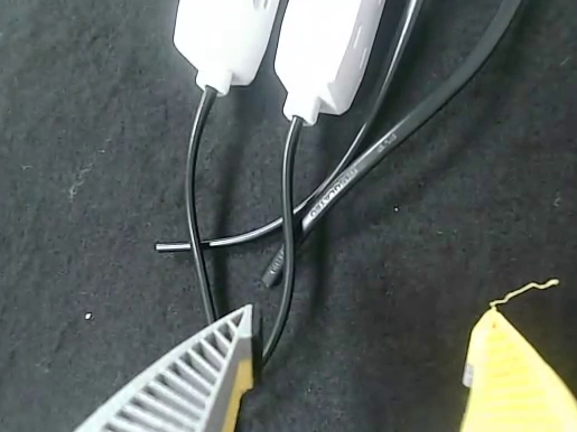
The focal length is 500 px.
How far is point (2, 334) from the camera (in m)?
0.212
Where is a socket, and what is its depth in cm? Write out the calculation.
Location: (230, 27)
Edge pixels: (176, 16), (268, 41)
Apparent size = √((268 − 176)² + (41 − 16)²) = 95 px
Physical size ≈ 3.3 cm
Depth = focal length × physical size / apparent size = 500 × 3.3 / 95 = 17.4 cm
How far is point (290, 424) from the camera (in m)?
0.158
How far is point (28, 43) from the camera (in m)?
0.248
